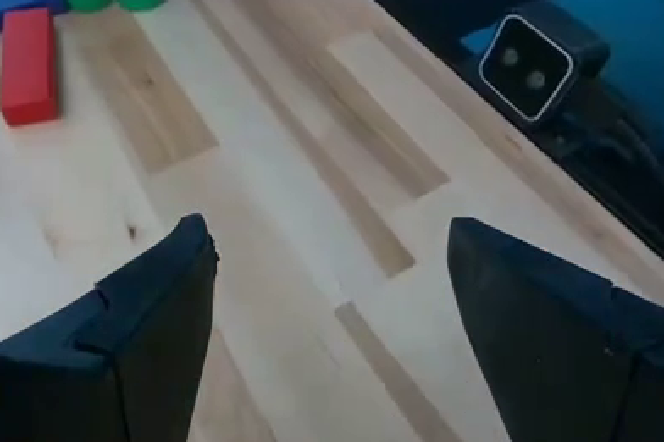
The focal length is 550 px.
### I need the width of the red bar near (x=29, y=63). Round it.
That'd be about 3 cm.

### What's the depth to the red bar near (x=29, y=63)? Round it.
The red bar near (x=29, y=63) sits about 28 cm away.

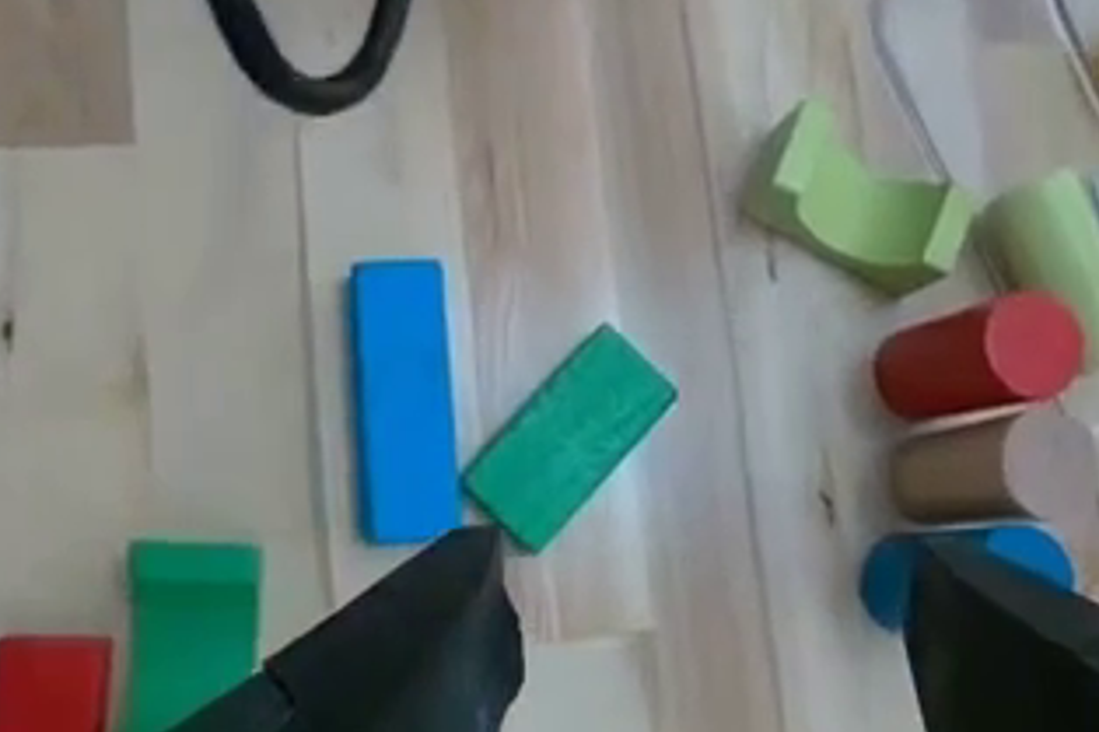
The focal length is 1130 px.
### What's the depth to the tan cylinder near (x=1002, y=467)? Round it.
The tan cylinder near (x=1002, y=467) sits about 29 cm away.

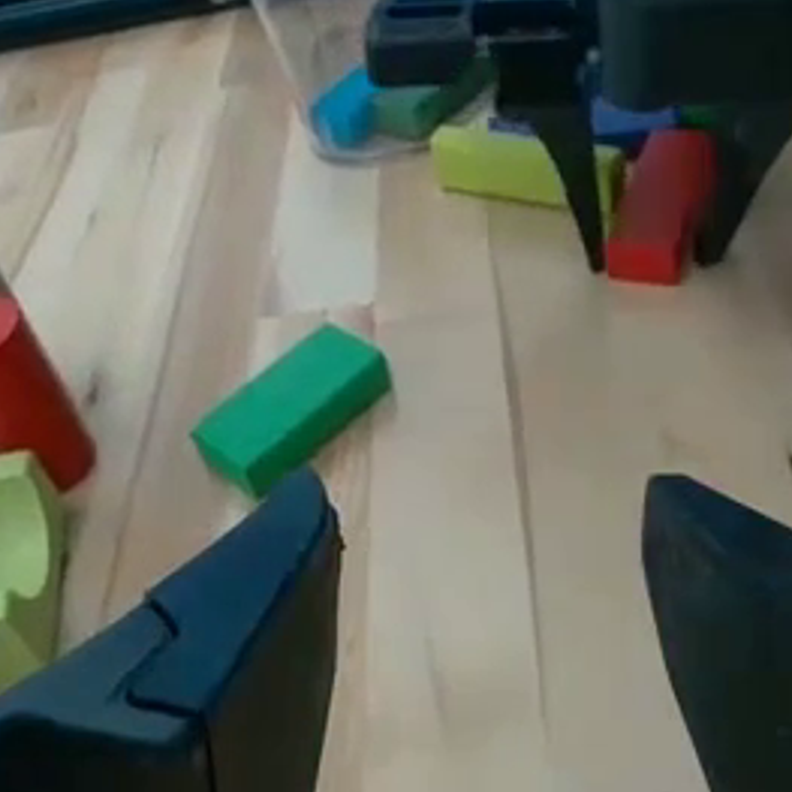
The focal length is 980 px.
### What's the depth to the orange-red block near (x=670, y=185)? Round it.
The orange-red block near (x=670, y=185) sits about 35 cm away.

